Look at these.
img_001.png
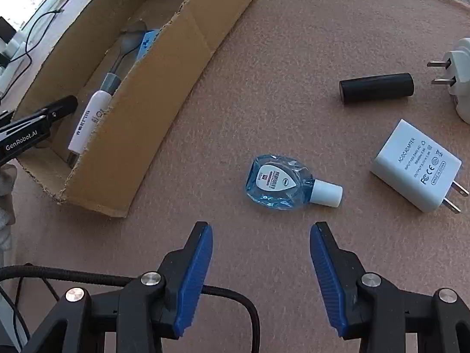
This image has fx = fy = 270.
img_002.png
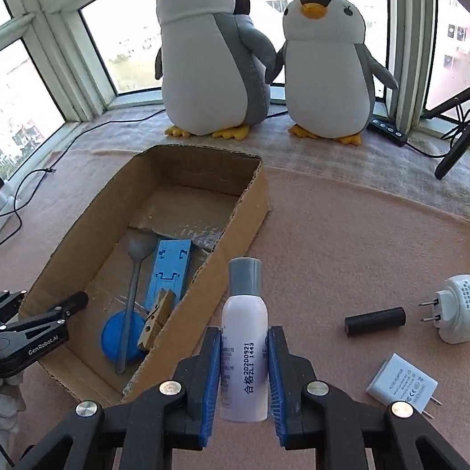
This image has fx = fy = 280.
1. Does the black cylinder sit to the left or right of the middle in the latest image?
right
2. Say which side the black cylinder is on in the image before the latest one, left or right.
right
